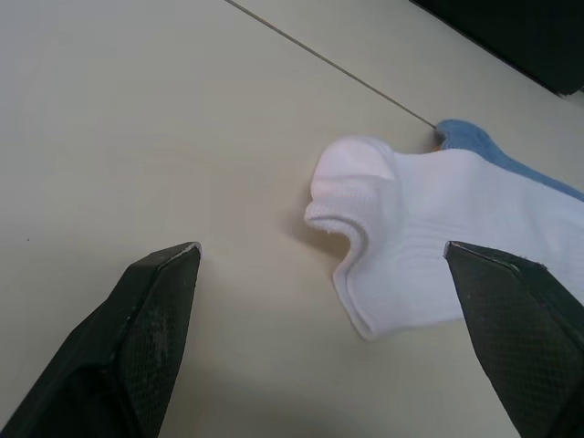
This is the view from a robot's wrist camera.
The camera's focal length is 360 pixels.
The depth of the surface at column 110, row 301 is 7 centimeters.
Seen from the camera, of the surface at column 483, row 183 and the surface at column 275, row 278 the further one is the surface at column 483, row 183.
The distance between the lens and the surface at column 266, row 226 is 13 centimeters.
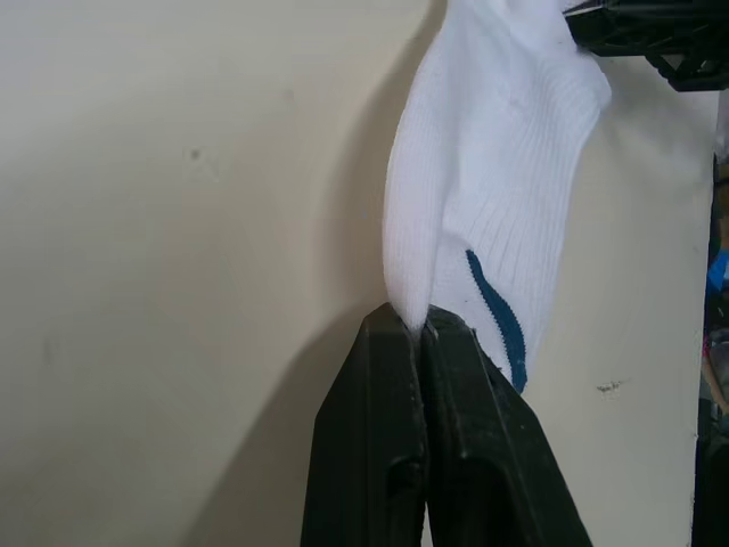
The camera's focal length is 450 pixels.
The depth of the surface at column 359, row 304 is 10 centimeters.
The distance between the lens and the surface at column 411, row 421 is 6 centimeters.
